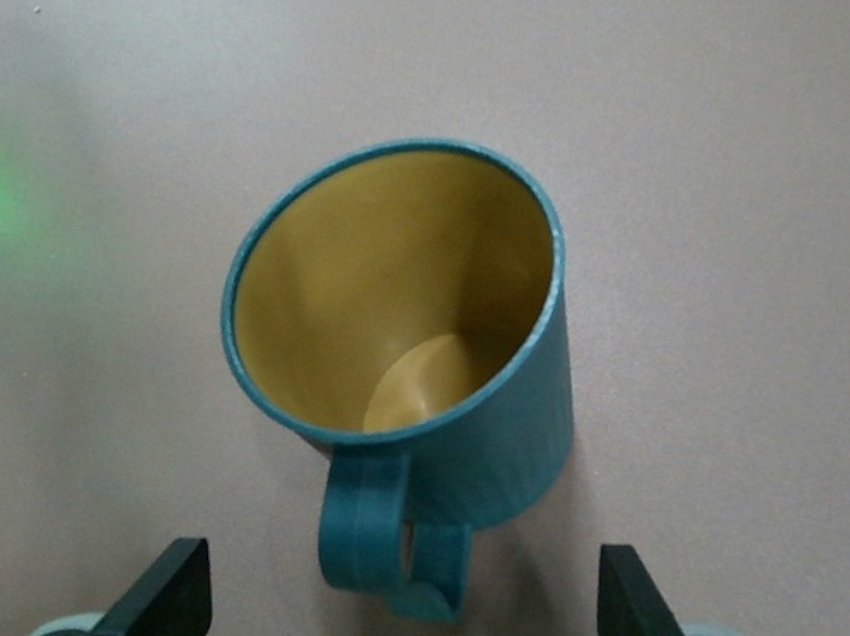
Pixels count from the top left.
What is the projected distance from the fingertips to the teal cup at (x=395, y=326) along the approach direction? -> 0.078 metres
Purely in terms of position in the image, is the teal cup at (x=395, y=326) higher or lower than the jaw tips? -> Higher
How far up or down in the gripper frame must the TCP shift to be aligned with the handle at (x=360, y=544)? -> Up by 0.021 metres
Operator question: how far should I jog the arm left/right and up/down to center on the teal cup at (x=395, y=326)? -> Left by 0.009 metres, up by 0.057 metres
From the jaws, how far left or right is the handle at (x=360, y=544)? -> Left by 0.007 metres
